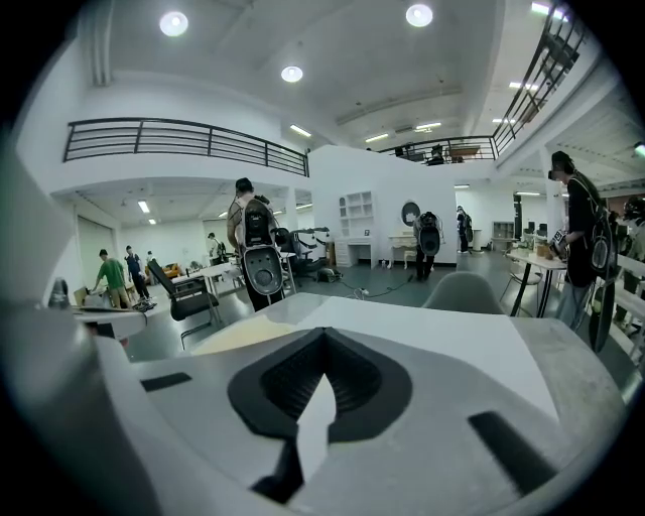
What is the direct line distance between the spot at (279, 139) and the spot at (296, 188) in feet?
about 5.8 ft
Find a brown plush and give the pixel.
not in the image
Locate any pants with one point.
(242, 336)
